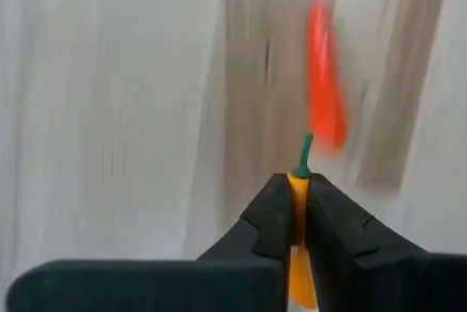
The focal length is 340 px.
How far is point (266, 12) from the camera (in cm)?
13.0
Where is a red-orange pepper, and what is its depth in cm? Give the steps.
Position in the image: (326, 109)
Edges: (311, 5), (332, 150)
Apparent span = sqrt((332 - 311)^2 + (150 - 5)^2) = 147 px
Actual span ≈ 5.7 cm
Depth = focal length * actual span / apparent span = 340 * 5.7 / 147 = 13.2 cm
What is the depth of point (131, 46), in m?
0.127
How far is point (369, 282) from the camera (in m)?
0.052
